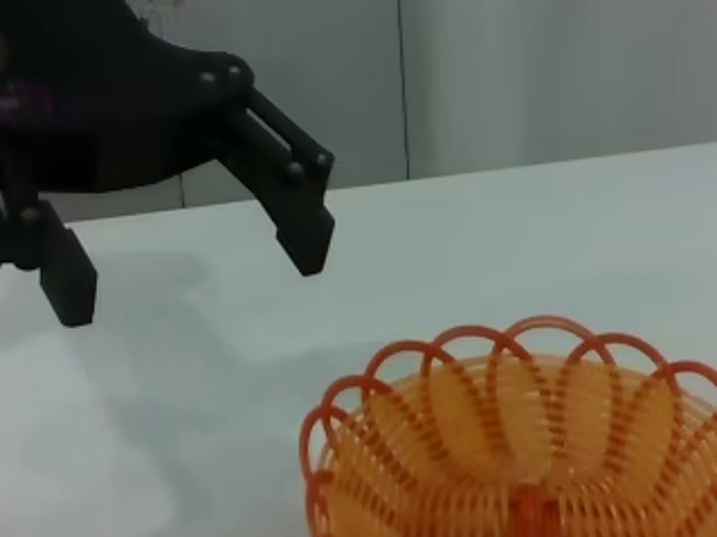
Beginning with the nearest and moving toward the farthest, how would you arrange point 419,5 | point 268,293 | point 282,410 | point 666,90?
point 282,410, point 268,293, point 666,90, point 419,5

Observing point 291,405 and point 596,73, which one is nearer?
point 291,405

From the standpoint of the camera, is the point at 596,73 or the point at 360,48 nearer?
the point at 596,73

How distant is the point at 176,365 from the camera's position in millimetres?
580

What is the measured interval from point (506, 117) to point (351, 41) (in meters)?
0.455

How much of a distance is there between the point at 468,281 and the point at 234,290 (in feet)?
0.370

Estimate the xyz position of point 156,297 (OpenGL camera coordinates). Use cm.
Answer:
(-9.6, -1.4, -64.9)

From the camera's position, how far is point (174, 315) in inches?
24.73

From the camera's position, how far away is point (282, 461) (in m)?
0.501

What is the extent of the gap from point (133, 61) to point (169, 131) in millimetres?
25

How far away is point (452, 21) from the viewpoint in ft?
5.579

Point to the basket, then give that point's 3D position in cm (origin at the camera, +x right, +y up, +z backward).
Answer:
[551,533], at (6.2, -8.5, -43.1)

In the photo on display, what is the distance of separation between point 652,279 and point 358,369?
168mm

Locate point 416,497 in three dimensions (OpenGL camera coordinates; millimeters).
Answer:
(19, -76, -449)

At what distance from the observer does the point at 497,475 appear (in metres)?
0.462

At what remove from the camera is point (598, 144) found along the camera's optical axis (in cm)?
127.4

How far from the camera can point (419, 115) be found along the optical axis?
1.931 metres

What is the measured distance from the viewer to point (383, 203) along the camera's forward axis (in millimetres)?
770
